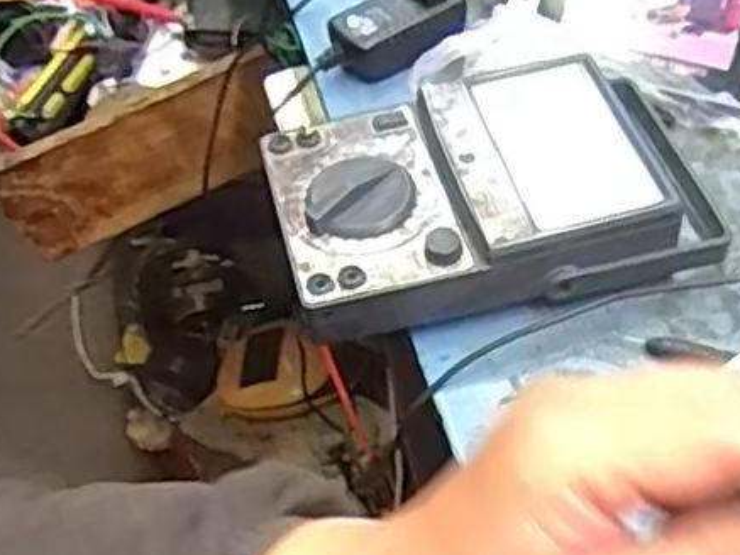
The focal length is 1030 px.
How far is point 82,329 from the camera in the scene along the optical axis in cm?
163.2

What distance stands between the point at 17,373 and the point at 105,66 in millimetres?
825

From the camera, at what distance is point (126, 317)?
160.8 centimetres

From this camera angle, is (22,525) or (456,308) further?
(456,308)

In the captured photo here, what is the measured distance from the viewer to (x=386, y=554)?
0.957 ft

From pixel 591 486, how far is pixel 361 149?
10.17 inches

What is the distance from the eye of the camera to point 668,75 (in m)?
0.521

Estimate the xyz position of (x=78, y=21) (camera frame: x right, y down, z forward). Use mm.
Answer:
(-242, -215, 904)

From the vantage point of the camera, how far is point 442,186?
45.6 centimetres

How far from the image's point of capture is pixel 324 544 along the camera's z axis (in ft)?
1.021

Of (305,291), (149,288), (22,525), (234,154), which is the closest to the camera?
(22,525)

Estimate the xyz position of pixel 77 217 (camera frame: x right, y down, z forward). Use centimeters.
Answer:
(-22.4, -4.6, 82.7)

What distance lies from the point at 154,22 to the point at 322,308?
52.8 cm

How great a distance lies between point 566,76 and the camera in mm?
492

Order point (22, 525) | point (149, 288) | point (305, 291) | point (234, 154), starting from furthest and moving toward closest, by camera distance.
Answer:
point (149, 288), point (234, 154), point (305, 291), point (22, 525)

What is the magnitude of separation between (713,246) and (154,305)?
1227mm

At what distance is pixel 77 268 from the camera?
5.511 ft

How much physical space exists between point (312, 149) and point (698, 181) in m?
0.187

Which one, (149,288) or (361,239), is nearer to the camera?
(361,239)

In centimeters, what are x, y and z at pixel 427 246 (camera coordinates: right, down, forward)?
(2.4, -1.3, 42.8)

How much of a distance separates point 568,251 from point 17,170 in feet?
1.640

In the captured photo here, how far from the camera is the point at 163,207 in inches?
33.21
